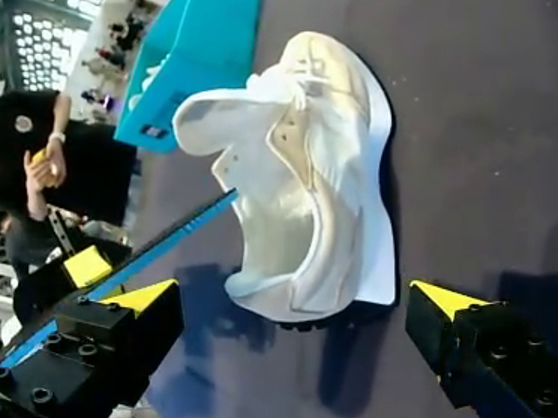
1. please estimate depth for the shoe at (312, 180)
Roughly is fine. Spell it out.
twenty centimetres
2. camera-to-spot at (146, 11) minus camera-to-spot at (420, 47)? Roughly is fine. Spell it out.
five hundred fifty-three centimetres
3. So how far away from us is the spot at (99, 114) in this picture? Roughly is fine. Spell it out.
five hundred ninety centimetres
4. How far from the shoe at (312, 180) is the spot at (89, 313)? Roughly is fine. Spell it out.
sixteen centimetres
